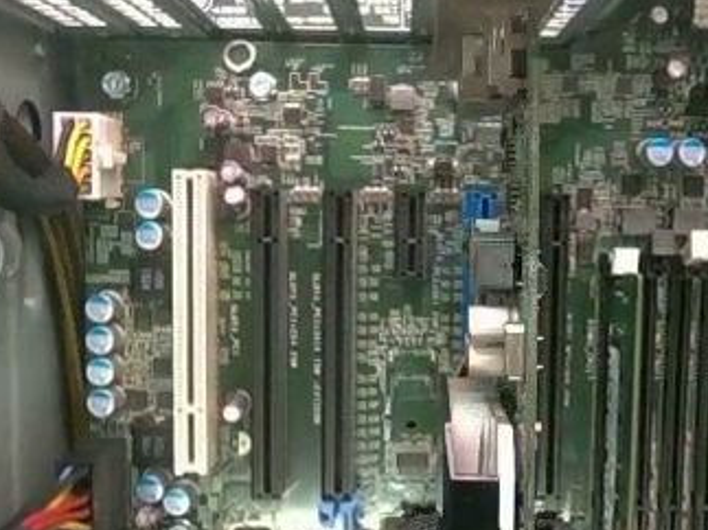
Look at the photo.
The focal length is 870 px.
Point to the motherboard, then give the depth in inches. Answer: <404, 176>, 9.9 in
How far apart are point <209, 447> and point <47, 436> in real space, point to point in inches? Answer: 1.8 in
